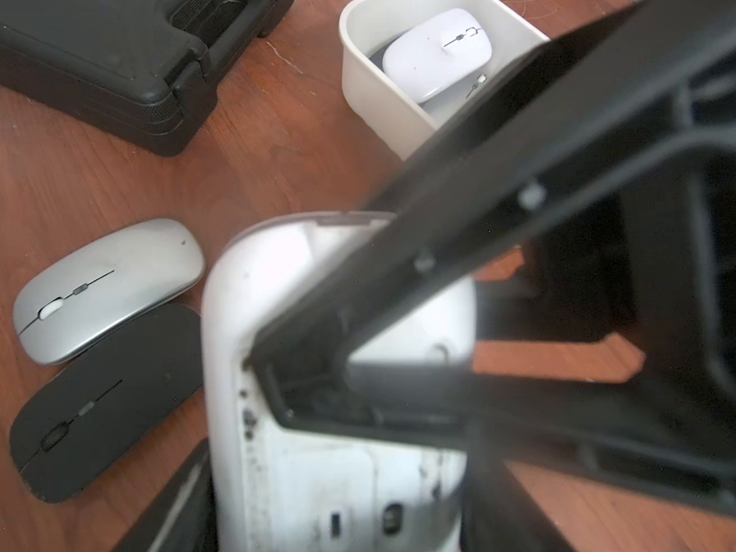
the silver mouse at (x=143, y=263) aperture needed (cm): 5.4
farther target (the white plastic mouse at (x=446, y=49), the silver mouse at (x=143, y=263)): white plastic mouse
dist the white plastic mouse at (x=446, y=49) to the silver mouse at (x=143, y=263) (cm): 29.1
